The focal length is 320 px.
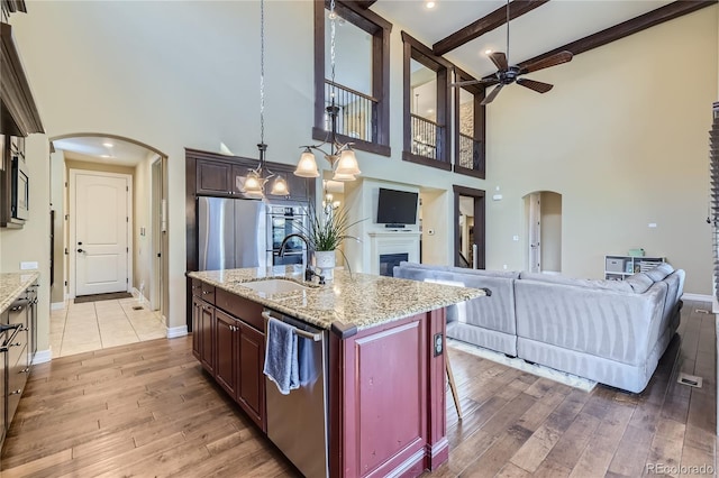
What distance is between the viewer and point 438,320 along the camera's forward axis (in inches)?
69.5

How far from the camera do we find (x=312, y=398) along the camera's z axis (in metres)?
1.48

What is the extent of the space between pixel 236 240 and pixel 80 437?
8.44 feet

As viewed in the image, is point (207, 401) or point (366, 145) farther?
point (366, 145)

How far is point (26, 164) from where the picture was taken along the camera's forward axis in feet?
9.95

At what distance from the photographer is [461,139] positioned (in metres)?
8.59

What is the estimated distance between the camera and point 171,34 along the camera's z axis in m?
3.89

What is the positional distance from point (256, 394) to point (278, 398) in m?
0.29

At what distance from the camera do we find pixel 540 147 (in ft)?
25.7

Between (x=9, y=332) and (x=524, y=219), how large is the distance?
899 cm

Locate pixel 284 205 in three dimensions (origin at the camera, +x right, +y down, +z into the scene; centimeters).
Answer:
(-110, -49, 476)

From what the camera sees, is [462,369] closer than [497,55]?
Yes

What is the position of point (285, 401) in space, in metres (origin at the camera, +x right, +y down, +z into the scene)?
(-0.38, 0.84, 1.68)

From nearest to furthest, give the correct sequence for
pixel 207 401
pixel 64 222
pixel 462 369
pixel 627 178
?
pixel 207 401 < pixel 462 369 < pixel 64 222 < pixel 627 178

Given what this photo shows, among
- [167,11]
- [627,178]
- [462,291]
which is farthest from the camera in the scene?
[627,178]

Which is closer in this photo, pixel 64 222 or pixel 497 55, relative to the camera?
pixel 497 55

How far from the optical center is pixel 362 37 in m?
6.53

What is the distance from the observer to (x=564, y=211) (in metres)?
7.48

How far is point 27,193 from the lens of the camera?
302 centimetres

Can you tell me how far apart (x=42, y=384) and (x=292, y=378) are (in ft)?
8.75

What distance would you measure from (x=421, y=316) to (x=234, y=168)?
3.58 m

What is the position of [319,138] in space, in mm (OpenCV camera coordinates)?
(-644, -1623, 5230)

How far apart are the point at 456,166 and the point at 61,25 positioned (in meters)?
7.12
